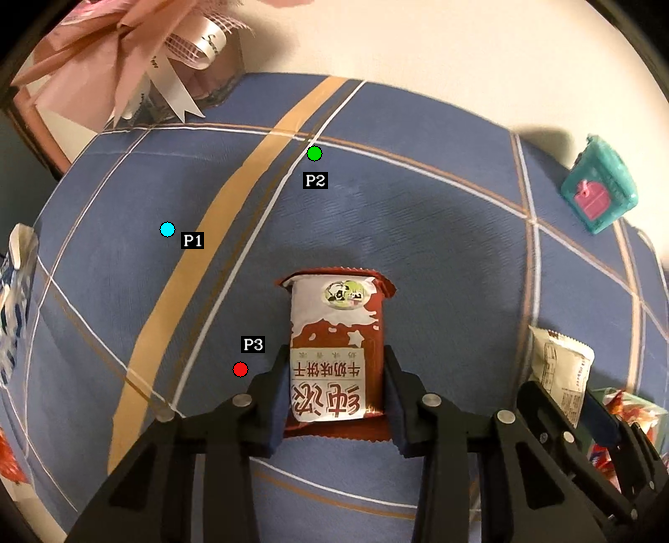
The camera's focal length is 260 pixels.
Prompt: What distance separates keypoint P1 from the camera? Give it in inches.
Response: 6.5 in

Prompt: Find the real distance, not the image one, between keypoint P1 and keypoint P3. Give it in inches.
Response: 4.8 in

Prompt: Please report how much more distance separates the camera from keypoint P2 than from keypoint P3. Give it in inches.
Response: 2.2 in

